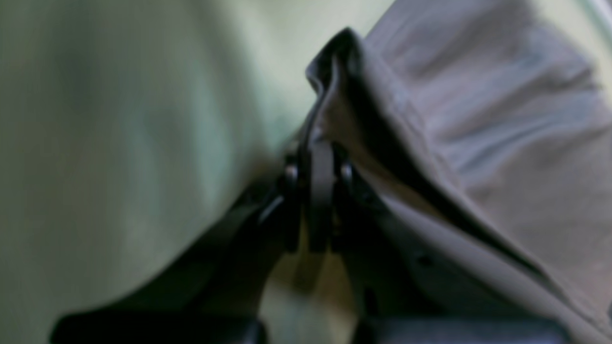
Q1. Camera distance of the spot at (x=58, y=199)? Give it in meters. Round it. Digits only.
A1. 0.15

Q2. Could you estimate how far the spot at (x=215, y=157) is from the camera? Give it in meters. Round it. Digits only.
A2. 0.18

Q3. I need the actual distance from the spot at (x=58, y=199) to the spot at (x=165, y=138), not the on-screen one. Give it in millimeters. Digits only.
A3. 66

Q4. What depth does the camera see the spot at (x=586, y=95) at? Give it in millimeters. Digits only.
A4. 235

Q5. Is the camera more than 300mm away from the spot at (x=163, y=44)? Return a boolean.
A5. false

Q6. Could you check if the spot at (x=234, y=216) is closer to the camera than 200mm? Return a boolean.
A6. true

